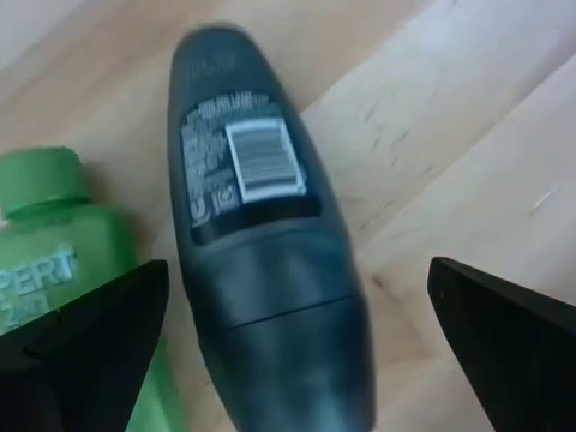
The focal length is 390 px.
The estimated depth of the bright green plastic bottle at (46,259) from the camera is 9.4 cm.
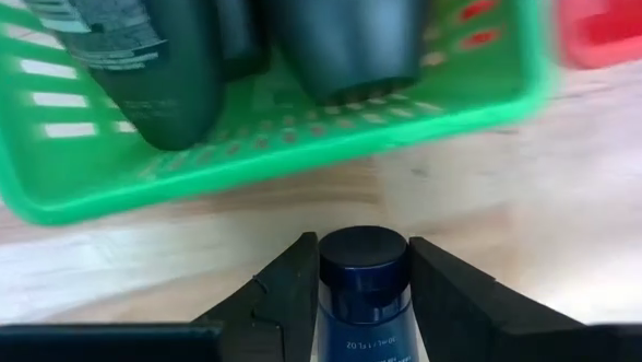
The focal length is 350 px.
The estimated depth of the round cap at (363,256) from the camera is 10.5 cm.
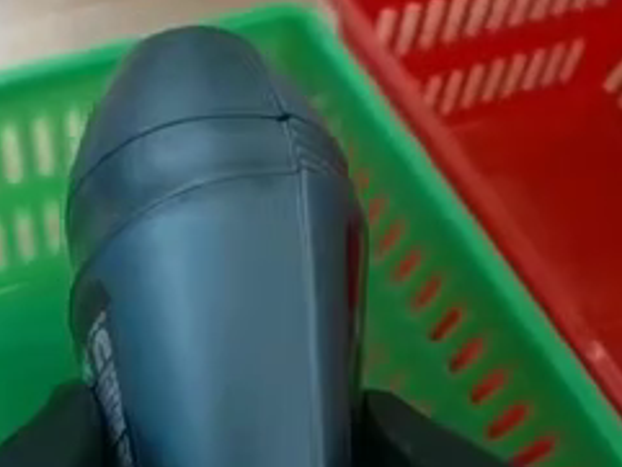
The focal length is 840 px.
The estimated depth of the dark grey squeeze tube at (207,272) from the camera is 8.7 cm.
